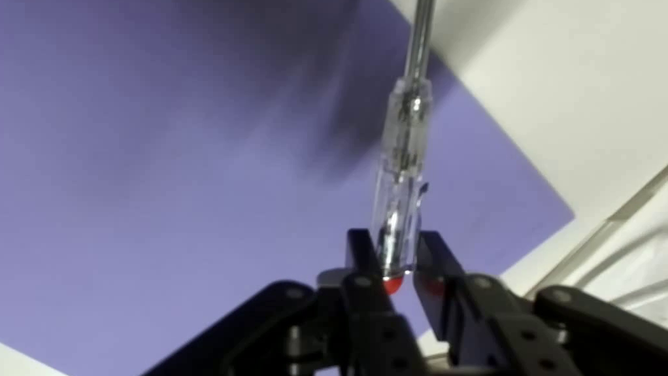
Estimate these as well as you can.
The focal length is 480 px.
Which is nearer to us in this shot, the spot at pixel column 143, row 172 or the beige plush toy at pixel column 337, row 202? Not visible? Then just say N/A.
N/A
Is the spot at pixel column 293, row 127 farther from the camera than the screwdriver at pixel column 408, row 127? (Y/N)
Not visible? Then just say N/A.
Y
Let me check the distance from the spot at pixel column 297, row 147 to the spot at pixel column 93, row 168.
Approximately 92 mm
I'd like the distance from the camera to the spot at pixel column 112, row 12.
Approximately 185 mm
